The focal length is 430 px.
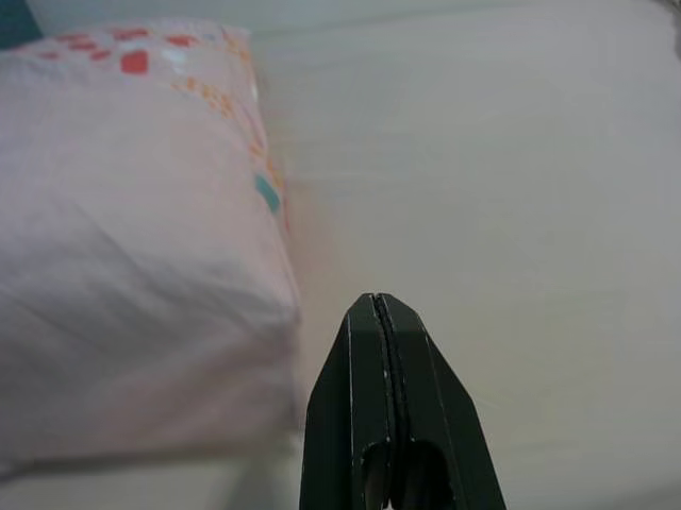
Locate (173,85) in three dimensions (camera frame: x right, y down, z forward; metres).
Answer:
(-0.130, -0.130, 0.335)

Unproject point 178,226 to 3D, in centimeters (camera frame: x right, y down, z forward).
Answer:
(-7.1, -1.1, 18.8)

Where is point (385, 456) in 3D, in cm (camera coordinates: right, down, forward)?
(0.7, 3.2, 6.7)

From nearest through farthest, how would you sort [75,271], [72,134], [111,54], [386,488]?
[386,488]
[75,271]
[72,134]
[111,54]

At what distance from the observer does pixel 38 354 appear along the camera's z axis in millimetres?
176

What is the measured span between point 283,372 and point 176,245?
0.073 meters

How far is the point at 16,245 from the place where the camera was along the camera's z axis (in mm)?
165

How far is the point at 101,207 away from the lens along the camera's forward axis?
0.185 m

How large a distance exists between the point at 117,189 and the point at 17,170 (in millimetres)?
47

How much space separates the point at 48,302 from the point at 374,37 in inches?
29.65

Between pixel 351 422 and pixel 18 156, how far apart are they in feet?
0.733

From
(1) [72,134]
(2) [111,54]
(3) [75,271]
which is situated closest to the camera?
(3) [75,271]

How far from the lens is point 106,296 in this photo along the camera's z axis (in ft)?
0.574

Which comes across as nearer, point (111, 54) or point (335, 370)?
point (335, 370)

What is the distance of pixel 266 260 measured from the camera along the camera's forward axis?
0.201 m

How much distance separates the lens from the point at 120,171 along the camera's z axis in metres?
0.213

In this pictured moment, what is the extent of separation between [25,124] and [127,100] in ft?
0.219

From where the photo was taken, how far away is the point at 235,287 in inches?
7.03

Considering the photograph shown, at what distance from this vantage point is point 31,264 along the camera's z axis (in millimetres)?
166

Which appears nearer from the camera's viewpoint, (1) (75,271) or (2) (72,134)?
(1) (75,271)

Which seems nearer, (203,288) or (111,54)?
(203,288)

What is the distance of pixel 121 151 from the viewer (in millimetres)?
230

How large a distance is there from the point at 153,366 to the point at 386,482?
149 mm
